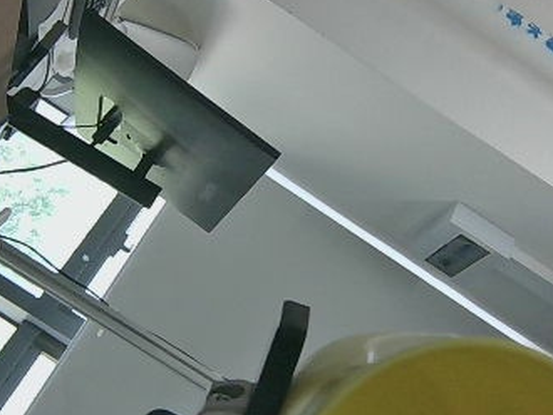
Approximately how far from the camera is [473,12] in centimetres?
248.2

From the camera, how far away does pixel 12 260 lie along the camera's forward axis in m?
1.336

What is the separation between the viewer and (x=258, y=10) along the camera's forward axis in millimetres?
2400

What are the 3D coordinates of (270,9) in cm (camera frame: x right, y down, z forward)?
(-1.8, -61.2, 237.5)

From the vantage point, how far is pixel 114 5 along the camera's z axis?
1.624 metres

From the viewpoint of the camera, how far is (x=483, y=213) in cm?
267.6

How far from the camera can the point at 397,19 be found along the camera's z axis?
2493 mm

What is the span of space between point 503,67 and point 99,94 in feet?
5.735

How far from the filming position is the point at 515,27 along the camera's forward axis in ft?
8.084

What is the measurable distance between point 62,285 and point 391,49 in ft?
4.787

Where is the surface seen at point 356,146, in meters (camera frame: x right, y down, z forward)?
(0.273, -0.211, 2.688)

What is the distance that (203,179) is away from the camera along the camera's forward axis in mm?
1206

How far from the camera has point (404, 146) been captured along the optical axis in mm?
2590

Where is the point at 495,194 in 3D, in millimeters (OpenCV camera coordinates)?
(715, -42, 2584)
